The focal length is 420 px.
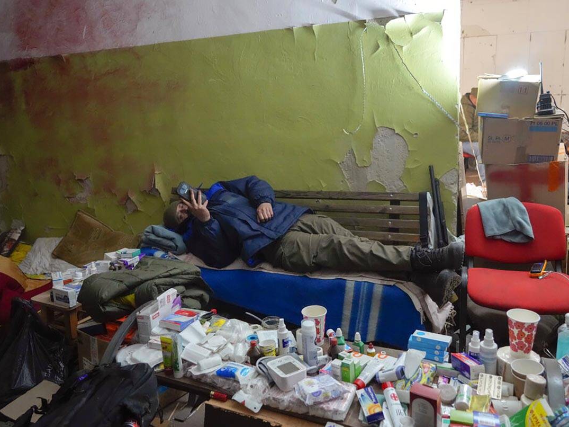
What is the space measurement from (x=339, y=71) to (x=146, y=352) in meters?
2.22

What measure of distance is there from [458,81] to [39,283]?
3696 millimetres

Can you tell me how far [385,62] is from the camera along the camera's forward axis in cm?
283

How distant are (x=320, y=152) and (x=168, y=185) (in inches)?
56.1

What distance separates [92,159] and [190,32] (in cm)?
154

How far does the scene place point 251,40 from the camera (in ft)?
10.4

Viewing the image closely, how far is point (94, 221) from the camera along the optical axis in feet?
13.1

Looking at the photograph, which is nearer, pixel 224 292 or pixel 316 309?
pixel 316 309

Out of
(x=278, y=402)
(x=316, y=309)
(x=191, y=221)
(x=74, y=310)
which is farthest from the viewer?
(x=191, y=221)

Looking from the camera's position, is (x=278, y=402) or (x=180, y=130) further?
(x=180, y=130)

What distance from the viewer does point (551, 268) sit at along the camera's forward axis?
2409 mm

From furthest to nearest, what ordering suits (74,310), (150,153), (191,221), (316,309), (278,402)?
(150,153)
(191,221)
(74,310)
(316,309)
(278,402)

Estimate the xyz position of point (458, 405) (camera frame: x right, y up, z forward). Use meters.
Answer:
(0.50, -0.55, 1.19)

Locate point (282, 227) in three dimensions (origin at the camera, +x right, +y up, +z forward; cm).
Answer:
(-1, -9, 271)

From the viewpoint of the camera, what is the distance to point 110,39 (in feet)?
12.3

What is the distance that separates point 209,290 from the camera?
8.14 ft

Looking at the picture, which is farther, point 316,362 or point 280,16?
point 280,16

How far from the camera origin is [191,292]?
2.31 m

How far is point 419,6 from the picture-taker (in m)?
2.70

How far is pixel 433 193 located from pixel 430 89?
2.27ft

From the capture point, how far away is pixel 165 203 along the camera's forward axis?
12.2 feet

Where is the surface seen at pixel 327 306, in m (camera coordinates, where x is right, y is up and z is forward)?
(0.25, -0.55, 2.46)

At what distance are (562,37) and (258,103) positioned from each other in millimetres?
4858
